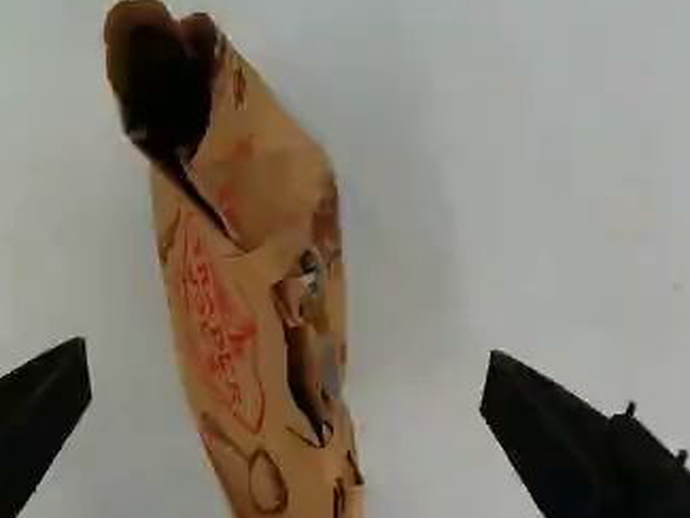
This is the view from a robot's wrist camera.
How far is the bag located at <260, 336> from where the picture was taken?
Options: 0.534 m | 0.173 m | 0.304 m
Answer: 0.304 m
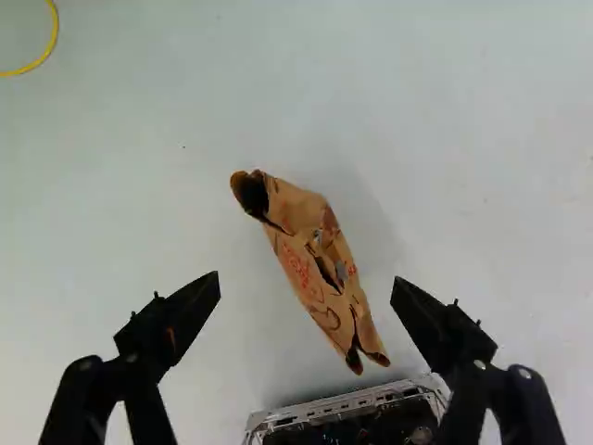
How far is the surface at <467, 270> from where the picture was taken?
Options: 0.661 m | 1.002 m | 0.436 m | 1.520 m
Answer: 0.661 m
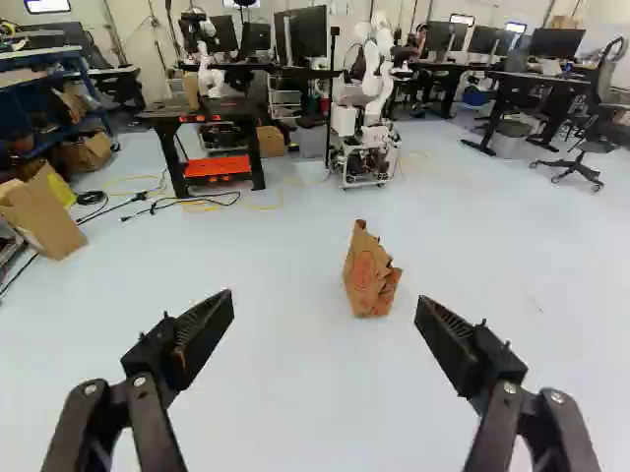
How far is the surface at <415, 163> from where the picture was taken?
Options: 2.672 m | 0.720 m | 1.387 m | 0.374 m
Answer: 2.672 m
